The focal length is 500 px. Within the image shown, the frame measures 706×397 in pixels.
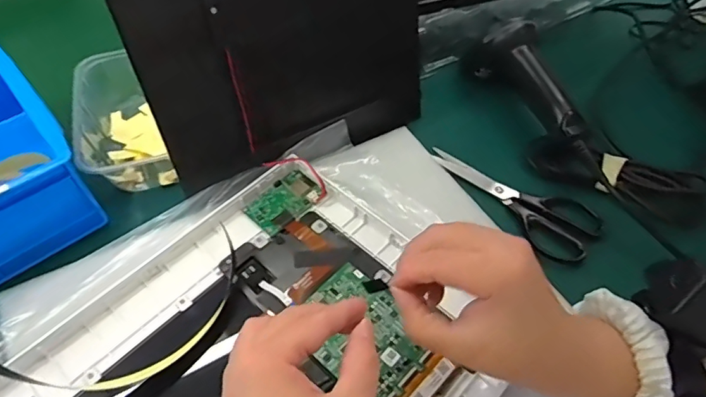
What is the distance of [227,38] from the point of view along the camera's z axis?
1.210ft

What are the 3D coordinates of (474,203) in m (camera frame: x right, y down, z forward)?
(0.108, 0.005, 0.443)

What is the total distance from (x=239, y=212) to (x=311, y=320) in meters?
0.207

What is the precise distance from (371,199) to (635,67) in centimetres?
38.6

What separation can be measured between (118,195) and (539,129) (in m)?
0.399

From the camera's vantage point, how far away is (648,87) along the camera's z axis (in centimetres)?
58.7

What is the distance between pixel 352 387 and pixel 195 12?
0.268 meters

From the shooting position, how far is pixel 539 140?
1.595ft

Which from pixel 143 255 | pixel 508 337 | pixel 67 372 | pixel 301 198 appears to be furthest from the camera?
pixel 301 198

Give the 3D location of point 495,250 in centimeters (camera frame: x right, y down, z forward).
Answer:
(6.9, 2.5, 24.5)

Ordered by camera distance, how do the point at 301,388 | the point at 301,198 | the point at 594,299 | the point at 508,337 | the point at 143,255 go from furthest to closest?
1. the point at 301,198
2. the point at 143,255
3. the point at 594,299
4. the point at 508,337
5. the point at 301,388

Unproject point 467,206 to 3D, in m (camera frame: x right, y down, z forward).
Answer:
(0.101, 0.007, 0.441)

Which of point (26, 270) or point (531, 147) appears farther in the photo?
point (531, 147)

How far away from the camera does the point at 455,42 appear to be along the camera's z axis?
576 mm

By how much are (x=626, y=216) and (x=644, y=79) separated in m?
0.251

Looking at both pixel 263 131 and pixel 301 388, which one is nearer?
pixel 301 388

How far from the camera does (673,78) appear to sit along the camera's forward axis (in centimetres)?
56.6

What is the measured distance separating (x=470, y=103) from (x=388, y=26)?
0.145 meters

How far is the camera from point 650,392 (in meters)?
0.258

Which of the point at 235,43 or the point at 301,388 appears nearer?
the point at 301,388

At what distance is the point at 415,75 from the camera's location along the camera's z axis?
1.594 feet

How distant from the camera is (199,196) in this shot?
43.0 cm

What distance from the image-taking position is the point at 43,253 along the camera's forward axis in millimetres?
406
